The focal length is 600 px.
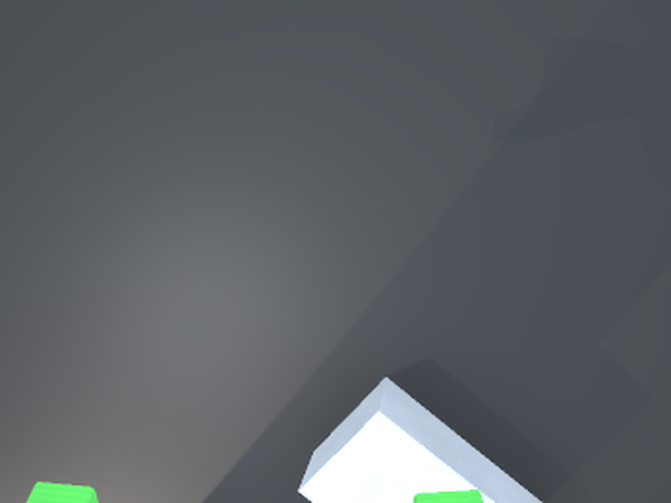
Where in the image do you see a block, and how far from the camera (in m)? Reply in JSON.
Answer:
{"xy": [405, 463], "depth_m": 0.203}

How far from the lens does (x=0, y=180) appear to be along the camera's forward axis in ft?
0.81

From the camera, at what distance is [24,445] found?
271 mm

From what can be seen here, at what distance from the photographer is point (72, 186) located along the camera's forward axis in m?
0.24

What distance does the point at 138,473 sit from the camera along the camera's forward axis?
0.26 metres

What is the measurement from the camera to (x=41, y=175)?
0.24 meters

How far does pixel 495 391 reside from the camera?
0.746ft

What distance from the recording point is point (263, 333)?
0.780 feet

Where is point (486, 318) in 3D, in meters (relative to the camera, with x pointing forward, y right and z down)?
(0.223, 0.057, 0.025)

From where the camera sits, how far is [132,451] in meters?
0.26

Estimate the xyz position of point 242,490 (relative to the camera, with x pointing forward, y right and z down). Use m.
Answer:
(0.254, -0.041, 0.107)
